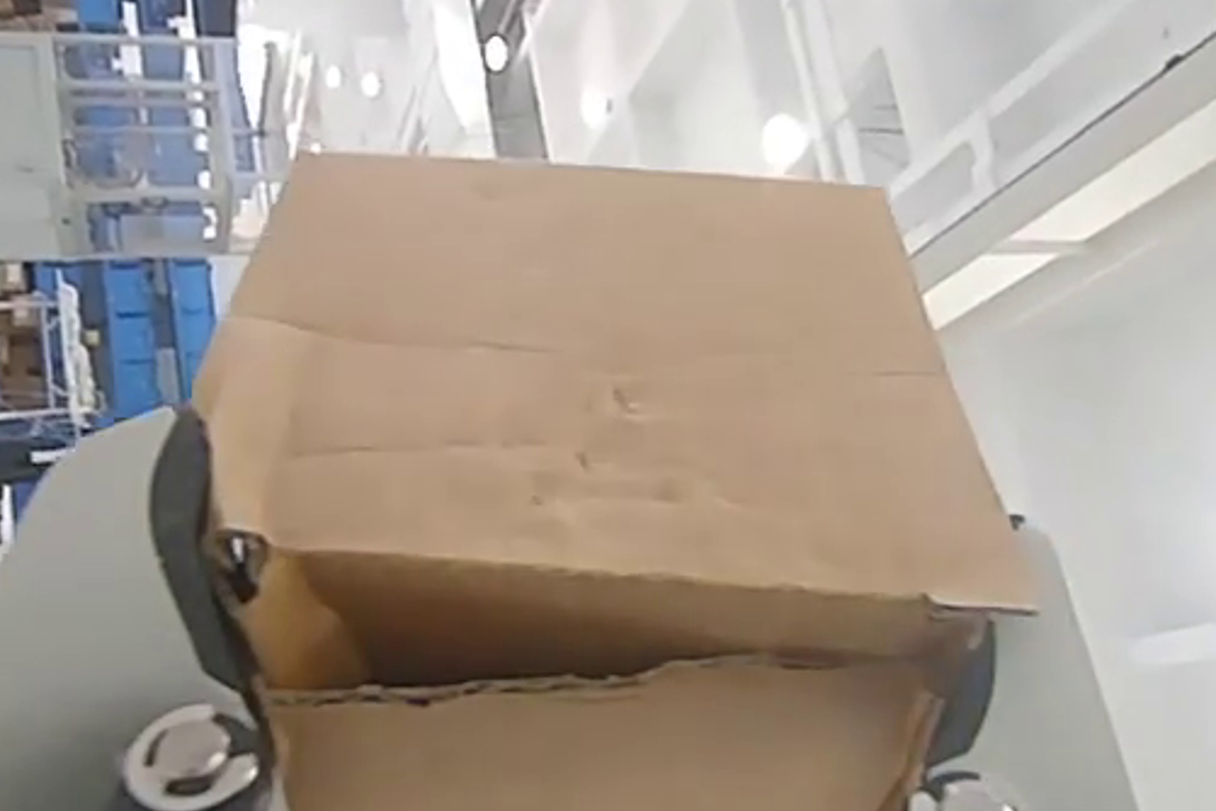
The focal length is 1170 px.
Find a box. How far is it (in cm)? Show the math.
Position in the image: (612, 537)
Edge pixels: (223, 572), (1022, 564)
Span in pixels = √((1022 - 223)² + (572 - 564)²) = 799 px
Actual span ≈ 7.3 cm
Distance = focal length · actual span / span in pixels = 1170 · 7.3 / 799 = 10.7 cm
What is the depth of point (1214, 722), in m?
6.597
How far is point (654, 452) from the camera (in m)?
0.114
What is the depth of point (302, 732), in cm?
11.4
